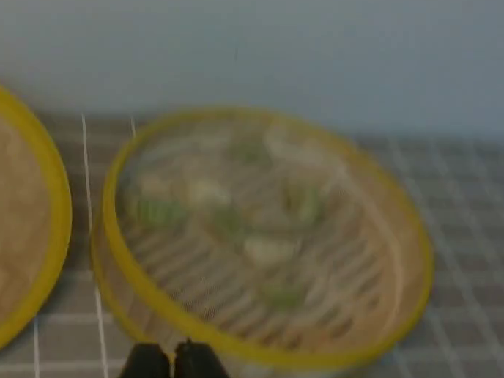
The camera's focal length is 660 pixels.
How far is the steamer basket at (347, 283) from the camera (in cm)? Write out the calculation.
Physical size ≈ 25.0 cm
Opposite edges: (104, 183), (422, 313)
Size in pixels = √((422 − 104)² + (313 − 183)²) = 344 px
Depth = focal length × physical size / size in pixels = 660 × 25.0 / 344 = 48.0 cm
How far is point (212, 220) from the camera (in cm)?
51.8
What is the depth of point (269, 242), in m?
0.52
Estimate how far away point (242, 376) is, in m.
0.44
